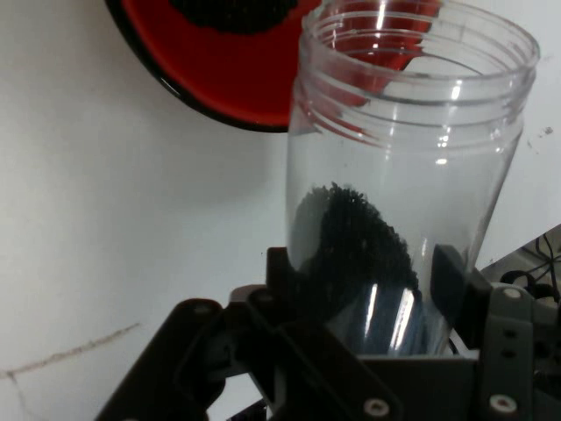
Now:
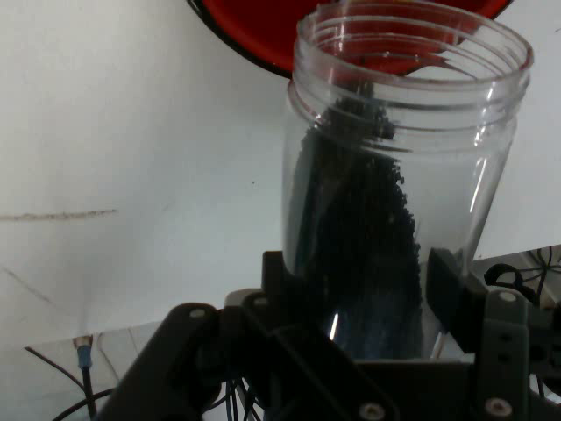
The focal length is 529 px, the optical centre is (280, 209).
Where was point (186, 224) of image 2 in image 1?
hidden
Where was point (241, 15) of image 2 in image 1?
[215, 92]
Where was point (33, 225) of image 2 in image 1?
[62, 365]
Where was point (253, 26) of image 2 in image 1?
[228, 99]
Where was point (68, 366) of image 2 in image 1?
out of view
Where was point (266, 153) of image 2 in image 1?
[265, 221]
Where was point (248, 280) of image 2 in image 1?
hidden
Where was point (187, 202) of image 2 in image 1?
[204, 293]
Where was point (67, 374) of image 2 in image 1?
out of view
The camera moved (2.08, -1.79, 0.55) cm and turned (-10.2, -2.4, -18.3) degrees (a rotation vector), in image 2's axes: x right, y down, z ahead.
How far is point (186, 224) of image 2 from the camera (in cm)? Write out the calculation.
Same point in image 1: hidden, so can't triangulate
Depth ≈ 35.8 cm
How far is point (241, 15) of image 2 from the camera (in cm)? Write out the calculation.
Same point in image 1: (215, 92)
Lens distortion: small
Corrected for the turn = (215, 92) rotated by (10.2, 2.4, 18.3) degrees = (292, -22)
Disparity in x = 292 − 241 = 51 px
Pixels from centre = 292 − 280 = 12 px
Depth = (focal length × move right − pixels from centre × move ahead) / disparity = (529 × 2.08 − 12 × 0.55) / 51 = (1100.32 − 6.6) / 51 = 1093.72 / 51 = 21.4 cm
